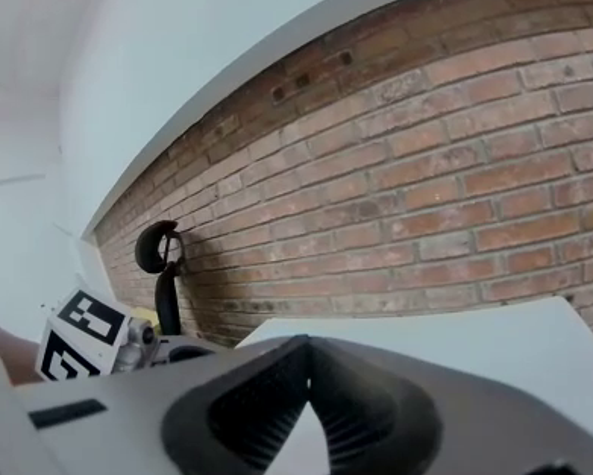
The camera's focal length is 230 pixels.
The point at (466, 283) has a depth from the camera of 40.6 centimetres.
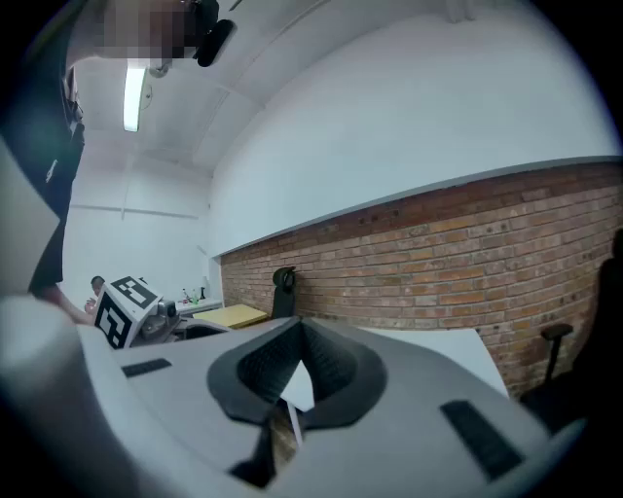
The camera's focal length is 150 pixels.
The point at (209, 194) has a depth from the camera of 216.5 centimetres.
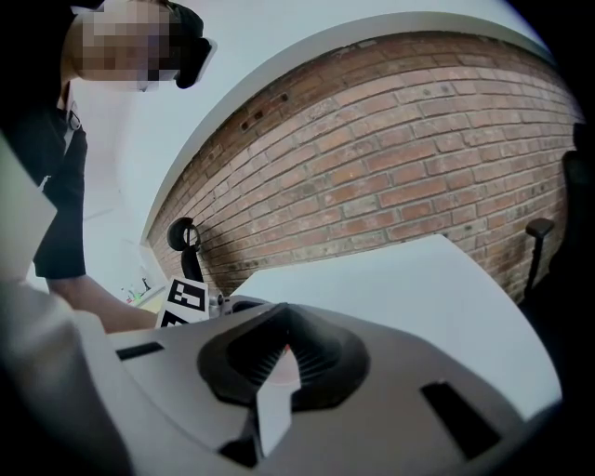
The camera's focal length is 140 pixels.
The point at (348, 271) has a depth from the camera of 40.5 centimetres.
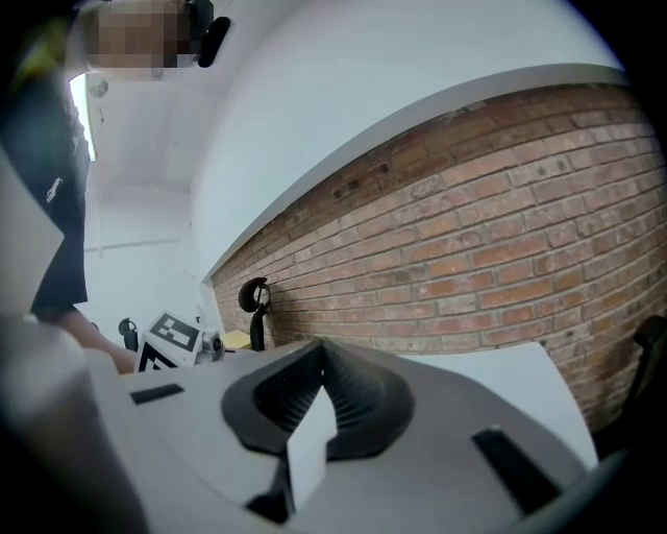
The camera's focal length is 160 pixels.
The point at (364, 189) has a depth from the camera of 49.1 centimetres.
